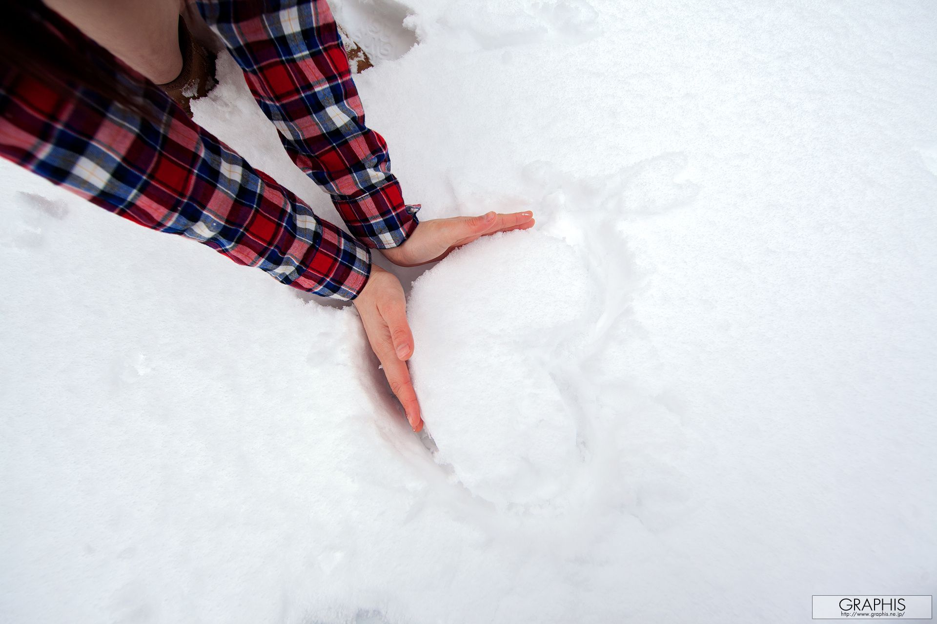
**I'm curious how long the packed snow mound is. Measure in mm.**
288 millimeters.

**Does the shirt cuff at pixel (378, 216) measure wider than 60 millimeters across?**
Yes.

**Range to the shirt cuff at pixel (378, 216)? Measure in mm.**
599 millimeters.

